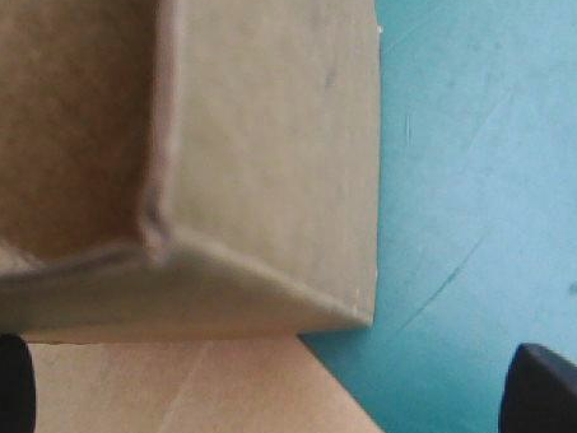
**Question:** Estimate the camera's range to the smooth teal-green cover seen at (520, 134). Measure in inches. Answer in JSON.
**Answer:** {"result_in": 8.6}

**Question:** State the lateral offset of the smooth teal-green cover seen at (520, 134) with respect to the gripper tips. Measure in inches. Answer in JSON. Count right as positive.
**Answer:** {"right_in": 3.4}

**Question:** In the wrist camera image, does the gripper need to move up or down to point straight at the smooth teal-green cover seen at (520, 134)? Answer in JSON.
**Answer:** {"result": "up"}

